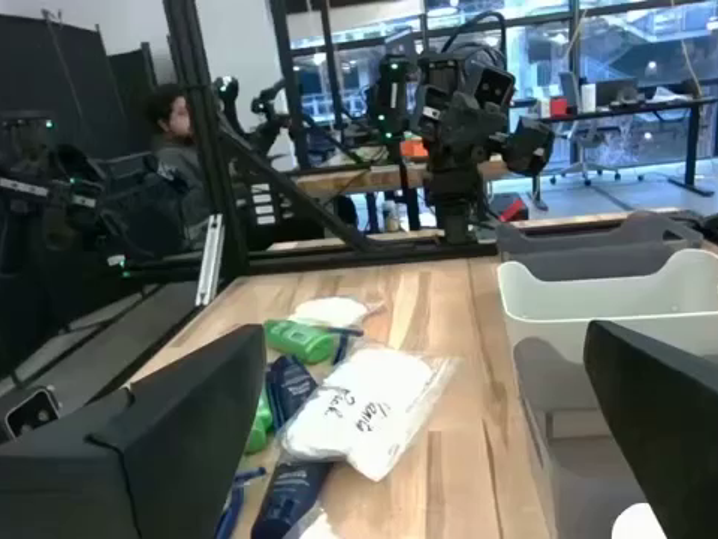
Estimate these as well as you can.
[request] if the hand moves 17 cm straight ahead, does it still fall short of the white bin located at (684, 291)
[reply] yes
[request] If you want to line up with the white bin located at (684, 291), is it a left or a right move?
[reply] right
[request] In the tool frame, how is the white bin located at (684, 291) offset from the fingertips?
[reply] 26.8 cm right, 12.7 cm down and 32.9 cm forward
